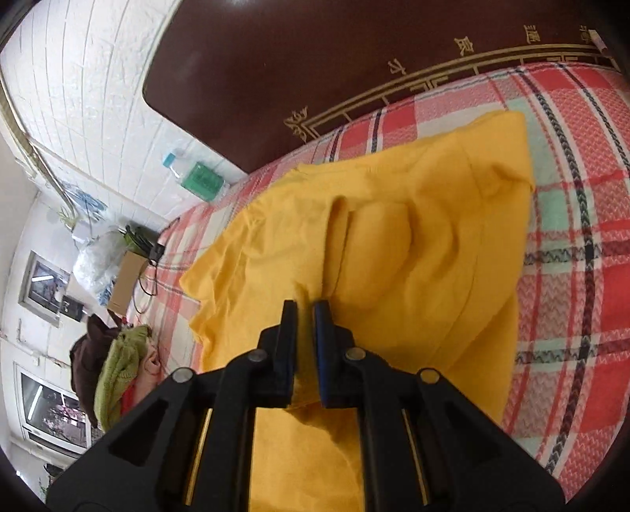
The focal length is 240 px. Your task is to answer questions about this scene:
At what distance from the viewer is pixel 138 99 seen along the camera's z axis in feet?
0.927

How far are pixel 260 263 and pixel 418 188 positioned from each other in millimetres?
159

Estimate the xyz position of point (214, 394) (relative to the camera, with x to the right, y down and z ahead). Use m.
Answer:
(-0.030, 0.048, 0.065)

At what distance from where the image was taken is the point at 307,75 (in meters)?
0.205

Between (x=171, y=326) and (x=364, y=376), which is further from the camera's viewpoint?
(x=171, y=326)

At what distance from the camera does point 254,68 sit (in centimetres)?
20.8

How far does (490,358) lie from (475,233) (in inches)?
2.56

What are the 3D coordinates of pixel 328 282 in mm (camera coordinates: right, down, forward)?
(13, 19, 130)

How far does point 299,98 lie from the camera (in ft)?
0.780

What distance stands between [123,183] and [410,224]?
2.821 ft

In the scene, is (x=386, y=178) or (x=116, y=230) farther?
(x=116, y=230)

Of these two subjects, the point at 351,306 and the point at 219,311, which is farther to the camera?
the point at 219,311

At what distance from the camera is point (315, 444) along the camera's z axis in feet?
0.372

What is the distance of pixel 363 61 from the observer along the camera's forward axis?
172 mm

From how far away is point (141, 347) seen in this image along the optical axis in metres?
0.363

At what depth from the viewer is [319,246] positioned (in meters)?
0.136

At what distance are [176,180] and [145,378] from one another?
400 millimetres
